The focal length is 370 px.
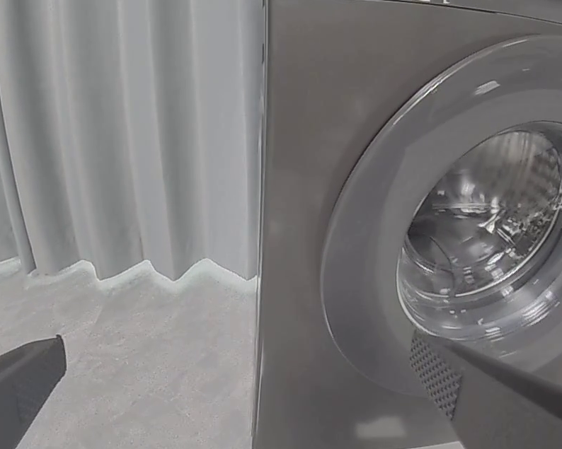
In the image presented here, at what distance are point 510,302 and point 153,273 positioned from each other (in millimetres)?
898

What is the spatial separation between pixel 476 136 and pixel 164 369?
0.74 m

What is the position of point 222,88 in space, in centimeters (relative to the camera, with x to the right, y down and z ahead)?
(-13.0, -30.8, 79.2)

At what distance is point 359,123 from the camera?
0.34 m

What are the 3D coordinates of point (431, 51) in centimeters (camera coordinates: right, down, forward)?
(14.1, -15.1, 30.2)

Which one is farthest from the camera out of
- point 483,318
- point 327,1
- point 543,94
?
point 483,318

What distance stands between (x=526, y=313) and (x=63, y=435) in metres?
0.81

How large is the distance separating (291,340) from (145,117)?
0.61 m

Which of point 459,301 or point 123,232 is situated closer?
point 459,301

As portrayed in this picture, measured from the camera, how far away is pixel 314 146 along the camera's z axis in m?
0.34

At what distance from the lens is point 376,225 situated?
35.0 centimetres

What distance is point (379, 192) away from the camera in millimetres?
336

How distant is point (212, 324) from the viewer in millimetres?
910

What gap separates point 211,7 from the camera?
0.70 m

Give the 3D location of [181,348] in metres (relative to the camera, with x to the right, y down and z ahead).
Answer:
(-0.223, 0.295, 0.832)

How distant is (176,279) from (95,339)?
0.29m

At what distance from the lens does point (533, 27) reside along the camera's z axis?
29.2 centimetres

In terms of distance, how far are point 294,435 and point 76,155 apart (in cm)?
77.4

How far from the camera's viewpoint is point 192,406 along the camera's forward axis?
2.304 ft

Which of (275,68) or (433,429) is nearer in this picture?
(275,68)

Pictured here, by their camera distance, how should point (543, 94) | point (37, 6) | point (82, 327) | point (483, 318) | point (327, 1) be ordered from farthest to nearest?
point (82, 327) → point (37, 6) → point (483, 318) → point (543, 94) → point (327, 1)

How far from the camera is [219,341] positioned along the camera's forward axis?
33.99 inches

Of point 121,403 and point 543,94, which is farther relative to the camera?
point 121,403
